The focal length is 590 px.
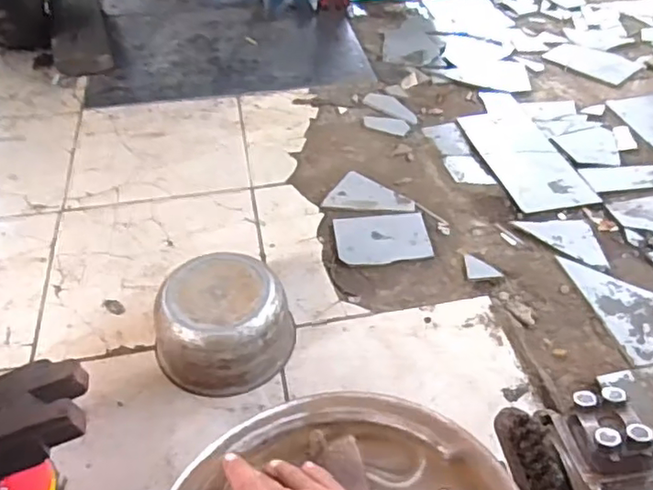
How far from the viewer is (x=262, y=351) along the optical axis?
93.6cm

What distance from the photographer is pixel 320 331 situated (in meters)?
1.035

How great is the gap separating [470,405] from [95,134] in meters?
1.069

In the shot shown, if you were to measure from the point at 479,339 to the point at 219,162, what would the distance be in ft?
2.361

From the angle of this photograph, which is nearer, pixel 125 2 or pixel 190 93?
pixel 190 93

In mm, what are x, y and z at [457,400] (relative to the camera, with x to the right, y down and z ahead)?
(209, 249, 941)

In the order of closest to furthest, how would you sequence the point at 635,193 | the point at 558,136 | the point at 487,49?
the point at 635,193, the point at 558,136, the point at 487,49

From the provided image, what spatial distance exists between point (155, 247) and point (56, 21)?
93.7 centimetres

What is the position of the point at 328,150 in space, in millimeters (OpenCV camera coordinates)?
(6, -227, 1416)

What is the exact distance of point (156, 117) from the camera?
4.923 ft

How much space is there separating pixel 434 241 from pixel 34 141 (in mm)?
966

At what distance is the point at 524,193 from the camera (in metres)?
1.311

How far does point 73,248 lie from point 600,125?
1.265 m

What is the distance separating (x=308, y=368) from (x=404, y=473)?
50.3 cm

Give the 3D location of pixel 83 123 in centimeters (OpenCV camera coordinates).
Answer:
(-60.1, -30.1, 148.5)

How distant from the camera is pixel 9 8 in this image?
1589 mm

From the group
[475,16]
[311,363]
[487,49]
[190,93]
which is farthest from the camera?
[475,16]

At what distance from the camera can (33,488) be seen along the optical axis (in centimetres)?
79.3

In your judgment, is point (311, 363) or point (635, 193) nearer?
point (311, 363)

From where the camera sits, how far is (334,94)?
1590 millimetres

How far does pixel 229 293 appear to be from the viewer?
94.7 cm

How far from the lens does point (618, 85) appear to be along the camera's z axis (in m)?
1.633

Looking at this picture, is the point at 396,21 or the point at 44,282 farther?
the point at 396,21
